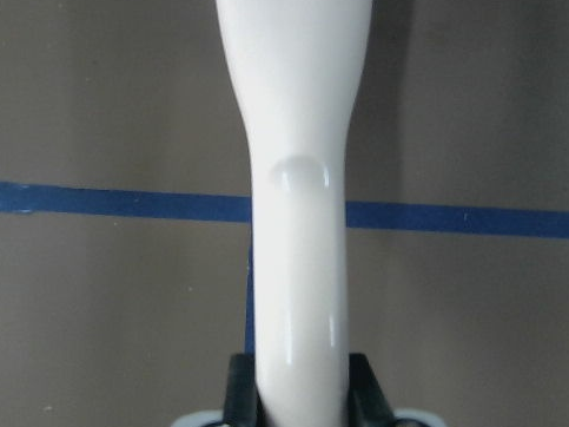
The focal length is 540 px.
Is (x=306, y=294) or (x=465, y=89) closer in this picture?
(x=306, y=294)

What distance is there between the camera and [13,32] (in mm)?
177

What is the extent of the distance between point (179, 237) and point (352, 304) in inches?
2.71

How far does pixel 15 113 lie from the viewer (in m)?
0.18

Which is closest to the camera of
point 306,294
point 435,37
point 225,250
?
point 306,294

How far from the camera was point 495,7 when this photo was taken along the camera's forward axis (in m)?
0.17

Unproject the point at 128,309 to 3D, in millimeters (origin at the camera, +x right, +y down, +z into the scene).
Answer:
(-59, 37, 207)

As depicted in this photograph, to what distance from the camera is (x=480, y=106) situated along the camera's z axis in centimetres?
18.5

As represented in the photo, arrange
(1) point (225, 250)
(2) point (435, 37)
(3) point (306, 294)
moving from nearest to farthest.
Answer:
(3) point (306, 294) → (2) point (435, 37) → (1) point (225, 250)

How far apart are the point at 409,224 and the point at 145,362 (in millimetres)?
114

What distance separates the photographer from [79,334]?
0.21 meters

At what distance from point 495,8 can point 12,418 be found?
238mm

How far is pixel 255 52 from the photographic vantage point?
0.12 meters

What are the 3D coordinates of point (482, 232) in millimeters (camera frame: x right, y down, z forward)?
(71, 7, 198)

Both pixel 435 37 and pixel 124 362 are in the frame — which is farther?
pixel 124 362

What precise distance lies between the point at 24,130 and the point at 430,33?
0.468 feet

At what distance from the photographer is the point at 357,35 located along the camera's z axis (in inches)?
4.90

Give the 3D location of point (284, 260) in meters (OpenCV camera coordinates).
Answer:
(0.000, 0.011, 0.128)

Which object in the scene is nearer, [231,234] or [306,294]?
[306,294]

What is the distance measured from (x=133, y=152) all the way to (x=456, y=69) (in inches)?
4.47

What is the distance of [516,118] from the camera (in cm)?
18.6

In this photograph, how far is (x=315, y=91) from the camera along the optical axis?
0.401ft

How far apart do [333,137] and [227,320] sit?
0.10 metres
